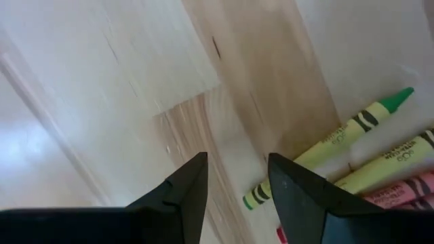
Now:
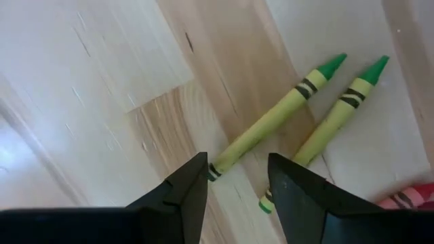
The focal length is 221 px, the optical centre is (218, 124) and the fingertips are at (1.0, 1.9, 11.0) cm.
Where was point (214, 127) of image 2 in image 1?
[238, 132]
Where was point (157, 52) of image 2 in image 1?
[184, 58]
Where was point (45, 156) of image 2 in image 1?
[70, 150]
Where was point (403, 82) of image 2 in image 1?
out of view
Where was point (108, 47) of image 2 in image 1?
[136, 53]
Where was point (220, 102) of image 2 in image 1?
[245, 108]
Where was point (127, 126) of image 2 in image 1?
[151, 130]
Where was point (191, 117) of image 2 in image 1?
[216, 122]
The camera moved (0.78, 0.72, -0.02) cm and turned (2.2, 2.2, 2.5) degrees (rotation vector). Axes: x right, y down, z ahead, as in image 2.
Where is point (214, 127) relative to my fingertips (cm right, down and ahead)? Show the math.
In image 1: (238, 132)
Lens distortion: small
Without the rotation = (238, 132) rotated by (-2.2, -2.2, -2.5) degrees = (230, 140)
Parallax in x = 230 - 214 = 16 px
Pixels from centre = 230 - 218 = 12 px
Depth = (focal length * move right - pixels from centre * move ahead) / parallax = (221 * 0.78 - 12 * (-0.02)) / 16 = (172.38 - (-0.24)) / 16 = 172.62 / 16 = 10.8 cm
Right of the camera = (x - centre x) * depth / focal length = (214 - 218) * 10.8 / 221 = -0.2 cm
Down from the camera = (y - centre y) * depth / focal length = (127 - 124) * 10.8 / 221 = 0.1 cm
Offset = (right, down, depth) - fingertips = (-0.2, 0.1, 10.8) - (1.0, 1.9, 11.0) = (-1.2, -1.8, -0.2) cm
If I closed now, would that point be between the fingertips? maybe
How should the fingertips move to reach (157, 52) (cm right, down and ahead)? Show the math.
In image 1: (184, 58)
Lens distortion: small
Without the rotation = (184, 58) rotated by (-2.2, -2.2, -2.5) degrees = (173, 68)
Parallax in x = 173 - 157 = 16 px
Pixels from centre = 173 - 218 = -45 px
Depth = (focal length * move right - pixels from centre * move ahead) / parallax = (221 * 0.78 - (-45) * (-0.02)) / 16 = (172.38 - 0.9) / 16 = 171.48 / 16 = 10.7 cm
Right of the camera = (x - centre x) * depth / focal length = (157 - 218) * 10.7 / 221 = -3.0 cm
Down from the camera = (y - centre y) * depth / focal length = (52 - 124) * 10.7 / 221 = -3.5 cm
Offset = (right, down, depth) - fingertips = (-3.0, -3.5, 10.7) - (1.0, 1.9, 11.0) = (-4.0, -5.4, -0.3) cm
If I closed now, would that point be between the fingertips? no
